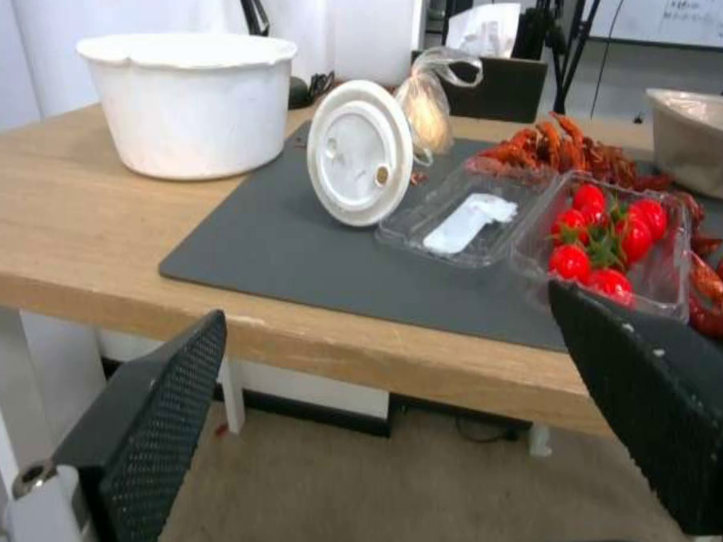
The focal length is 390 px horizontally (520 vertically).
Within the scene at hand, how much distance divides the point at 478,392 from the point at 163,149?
1.117ft

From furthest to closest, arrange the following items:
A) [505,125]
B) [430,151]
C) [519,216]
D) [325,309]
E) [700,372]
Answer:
[505,125] → [430,151] → [519,216] → [325,309] → [700,372]

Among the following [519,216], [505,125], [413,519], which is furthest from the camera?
[413,519]

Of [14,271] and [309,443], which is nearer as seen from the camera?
[14,271]

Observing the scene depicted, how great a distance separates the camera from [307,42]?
810mm

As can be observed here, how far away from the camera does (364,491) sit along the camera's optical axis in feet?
3.489

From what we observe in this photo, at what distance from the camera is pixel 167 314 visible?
0.253 meters

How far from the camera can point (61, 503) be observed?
5.9 centimetres

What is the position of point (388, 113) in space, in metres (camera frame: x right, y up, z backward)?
(0.021, 0.093, -0.309)

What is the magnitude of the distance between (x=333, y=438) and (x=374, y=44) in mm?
831

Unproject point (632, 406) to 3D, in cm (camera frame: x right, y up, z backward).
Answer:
(6.0, -2.2, -8.7)

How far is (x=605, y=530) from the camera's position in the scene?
1031 millimetres

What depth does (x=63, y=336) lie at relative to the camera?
103.8 cm

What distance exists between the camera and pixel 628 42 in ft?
7.627

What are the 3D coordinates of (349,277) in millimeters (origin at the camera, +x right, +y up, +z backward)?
(-9, -3, -285)

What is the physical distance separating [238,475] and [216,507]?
3.36 inches

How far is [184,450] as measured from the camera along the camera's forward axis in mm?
91

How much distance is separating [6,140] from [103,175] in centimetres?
18.3

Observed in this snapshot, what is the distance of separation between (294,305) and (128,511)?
0.622 feet

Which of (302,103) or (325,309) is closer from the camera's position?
(325,309)

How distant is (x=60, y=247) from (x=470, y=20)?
2.245 ft

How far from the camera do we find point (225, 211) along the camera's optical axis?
358 millimetres

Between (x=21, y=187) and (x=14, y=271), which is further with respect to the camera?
(x=21, y=187)
